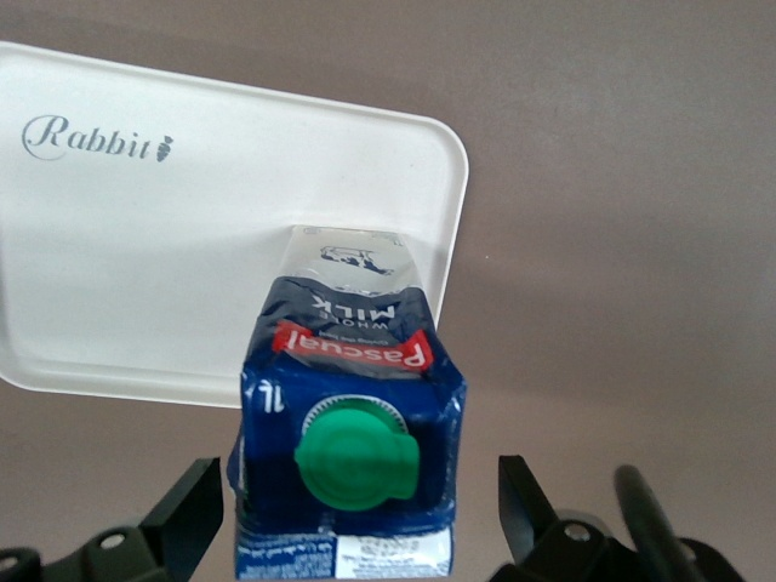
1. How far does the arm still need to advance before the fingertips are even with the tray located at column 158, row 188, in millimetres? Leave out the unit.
148
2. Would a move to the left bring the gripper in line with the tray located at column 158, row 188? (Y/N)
Y
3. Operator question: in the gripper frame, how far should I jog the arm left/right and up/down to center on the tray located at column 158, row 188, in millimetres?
left by 136, up by 110
